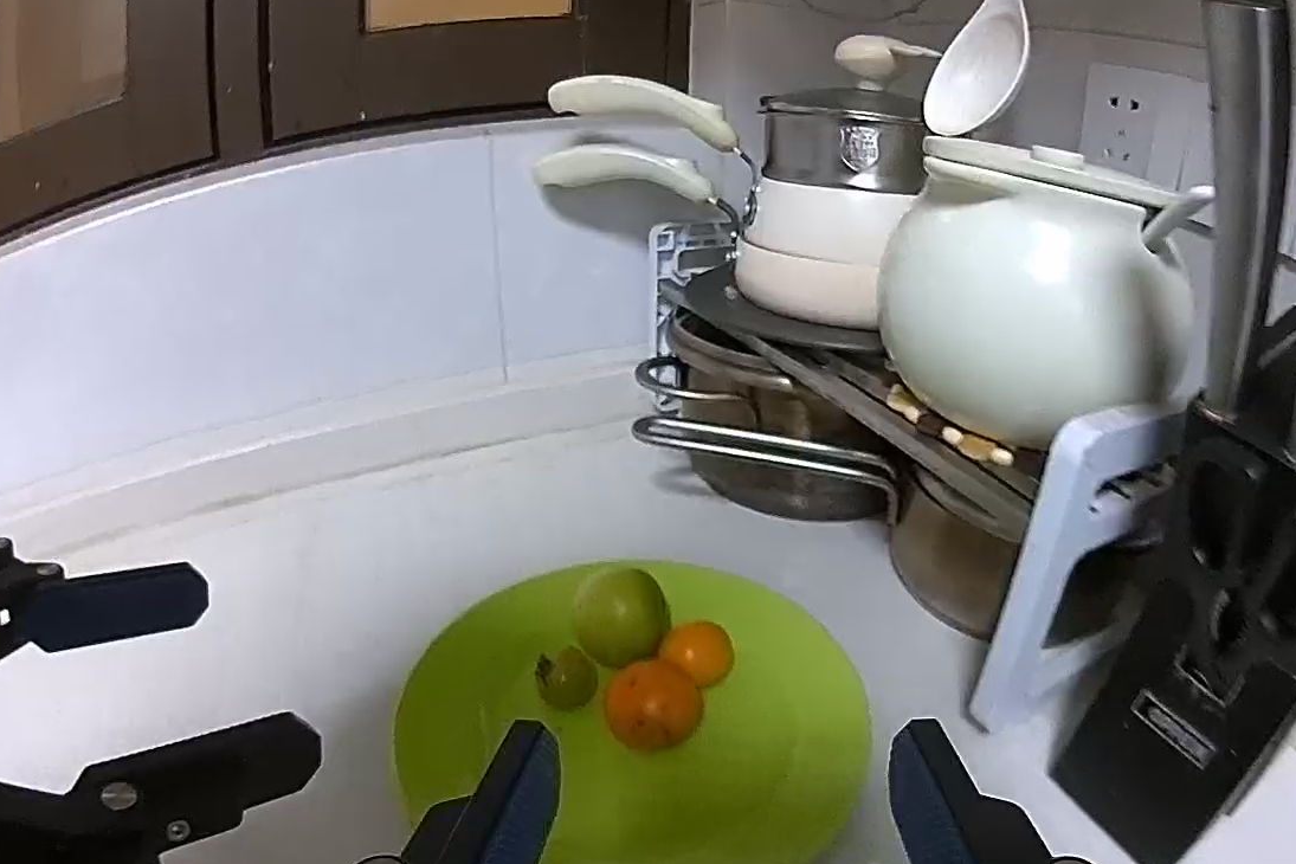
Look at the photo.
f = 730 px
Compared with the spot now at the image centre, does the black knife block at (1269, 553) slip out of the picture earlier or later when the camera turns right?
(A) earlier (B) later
B
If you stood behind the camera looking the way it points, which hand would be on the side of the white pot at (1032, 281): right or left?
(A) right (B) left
A
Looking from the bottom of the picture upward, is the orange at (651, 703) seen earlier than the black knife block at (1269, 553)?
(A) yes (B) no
A
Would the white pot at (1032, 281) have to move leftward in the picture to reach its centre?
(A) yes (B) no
A
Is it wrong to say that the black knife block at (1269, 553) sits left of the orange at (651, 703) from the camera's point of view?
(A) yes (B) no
A
